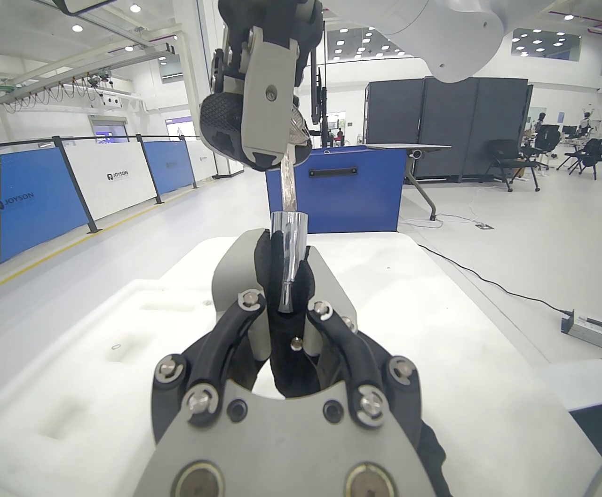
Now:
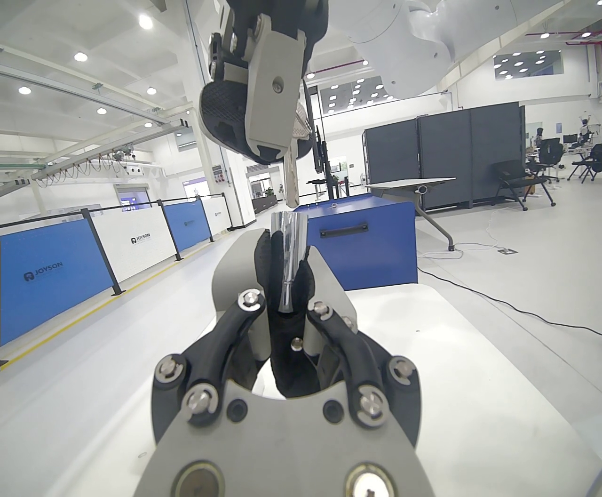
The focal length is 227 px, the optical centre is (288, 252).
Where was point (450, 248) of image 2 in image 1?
[432, 218]
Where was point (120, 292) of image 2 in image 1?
[96, 230]
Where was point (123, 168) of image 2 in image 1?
[99, 96]
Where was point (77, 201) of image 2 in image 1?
[48, 131]
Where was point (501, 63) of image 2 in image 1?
[520, 37]
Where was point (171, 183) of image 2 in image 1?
[152, 119]
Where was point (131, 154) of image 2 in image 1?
[109, 80]
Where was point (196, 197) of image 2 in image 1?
[180, 137]
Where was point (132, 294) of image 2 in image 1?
[109, 233]
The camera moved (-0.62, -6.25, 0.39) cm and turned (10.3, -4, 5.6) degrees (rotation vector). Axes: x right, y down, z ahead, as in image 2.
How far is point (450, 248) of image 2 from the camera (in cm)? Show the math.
In image 1: (432, 218)
Lens distortion: small
Corrected for the turn = (432, 218) rotated by (-10.3, 4, -5.6) degrees = (450, 243)
Parallax in y = 243 − 248 = -5 px, too small to triangulate
Depth by eye ≈ 231.4 cm
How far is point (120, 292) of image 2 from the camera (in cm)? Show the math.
In image 1: (96, 230)
Lens distortion: too large to triangulate
Depth by eye ≈ 312.3 cm
